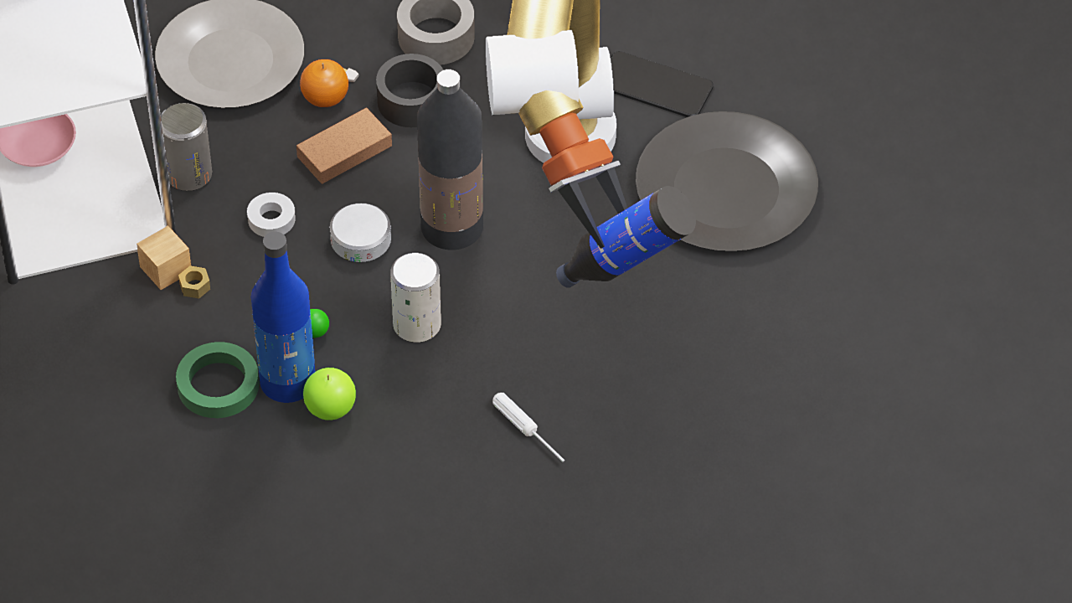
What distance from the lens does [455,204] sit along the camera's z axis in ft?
14.602

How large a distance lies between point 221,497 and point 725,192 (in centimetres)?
86.4

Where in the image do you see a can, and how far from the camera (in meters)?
(415, 297), 4.344 meters

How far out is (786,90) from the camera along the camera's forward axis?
4.715 metres

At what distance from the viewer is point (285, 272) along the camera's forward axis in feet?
13.729

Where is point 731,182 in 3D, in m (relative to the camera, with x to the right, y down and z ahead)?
(0.279, -0.170, 4.602)

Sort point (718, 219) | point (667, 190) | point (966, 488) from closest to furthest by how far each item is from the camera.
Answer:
point (667, 190) < point (966, 488) < point (718, 219)

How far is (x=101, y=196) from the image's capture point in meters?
4.579

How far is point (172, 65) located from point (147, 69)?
49.1 cm

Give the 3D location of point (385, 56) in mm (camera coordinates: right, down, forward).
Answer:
(-221, -361, 4753)

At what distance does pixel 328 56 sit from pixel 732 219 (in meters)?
0.661

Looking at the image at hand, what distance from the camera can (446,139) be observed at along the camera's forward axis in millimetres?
4344

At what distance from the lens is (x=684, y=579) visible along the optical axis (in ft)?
13.752

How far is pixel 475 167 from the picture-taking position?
173.75 inches

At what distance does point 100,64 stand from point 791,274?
999 mm

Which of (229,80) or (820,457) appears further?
(229,80)

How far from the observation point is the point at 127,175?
15.103 ft

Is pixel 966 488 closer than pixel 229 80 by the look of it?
Yes
